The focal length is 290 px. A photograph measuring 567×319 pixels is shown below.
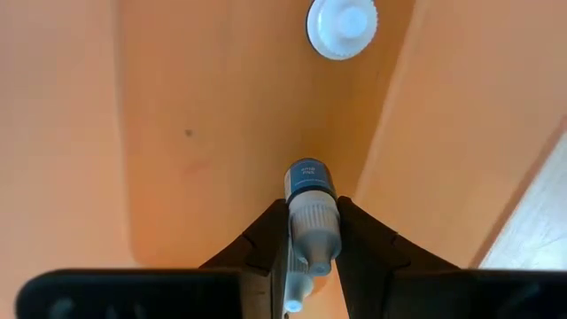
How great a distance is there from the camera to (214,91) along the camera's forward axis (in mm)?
114

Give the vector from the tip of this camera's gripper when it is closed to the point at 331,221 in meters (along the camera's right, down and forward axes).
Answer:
(0.004, -0.001, -0.023)

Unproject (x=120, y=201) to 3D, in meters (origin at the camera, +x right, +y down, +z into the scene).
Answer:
(-0.080, 0.019, 0.138)

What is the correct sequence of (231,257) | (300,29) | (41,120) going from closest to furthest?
(231,257)
(300,29)
(41,120)

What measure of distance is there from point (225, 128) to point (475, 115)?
101 millimetres

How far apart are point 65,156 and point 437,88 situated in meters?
0.162

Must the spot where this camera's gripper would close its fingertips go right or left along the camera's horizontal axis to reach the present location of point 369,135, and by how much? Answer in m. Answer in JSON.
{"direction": "right", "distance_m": 0.024}

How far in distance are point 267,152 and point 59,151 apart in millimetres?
95

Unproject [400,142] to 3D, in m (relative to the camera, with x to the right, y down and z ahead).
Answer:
(0.048, -0.008, 0.119)

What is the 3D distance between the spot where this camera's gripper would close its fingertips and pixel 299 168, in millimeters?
17

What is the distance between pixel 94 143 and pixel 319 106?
0.100 metres

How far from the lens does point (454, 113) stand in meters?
0.113

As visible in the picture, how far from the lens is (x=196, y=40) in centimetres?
10.6

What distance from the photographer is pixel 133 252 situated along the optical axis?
152mm

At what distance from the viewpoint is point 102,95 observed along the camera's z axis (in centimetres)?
11.7

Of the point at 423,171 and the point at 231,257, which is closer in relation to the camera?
the point at 231,257

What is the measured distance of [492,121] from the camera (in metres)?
0.114

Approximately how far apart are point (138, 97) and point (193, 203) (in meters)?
0.053

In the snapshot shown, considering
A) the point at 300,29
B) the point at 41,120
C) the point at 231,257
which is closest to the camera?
the point at 231,257

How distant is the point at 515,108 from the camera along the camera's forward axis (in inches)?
4.37

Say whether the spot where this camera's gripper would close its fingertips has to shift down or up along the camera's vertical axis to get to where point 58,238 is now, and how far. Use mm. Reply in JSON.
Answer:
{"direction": "down", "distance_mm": 22}

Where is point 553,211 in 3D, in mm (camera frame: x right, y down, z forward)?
(122, 22, 129)

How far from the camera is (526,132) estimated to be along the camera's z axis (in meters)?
0.115

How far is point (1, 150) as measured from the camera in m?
0.131

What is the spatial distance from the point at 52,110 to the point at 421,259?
149 mm

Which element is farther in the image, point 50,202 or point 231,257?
point 50,202

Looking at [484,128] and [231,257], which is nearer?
[231,257]
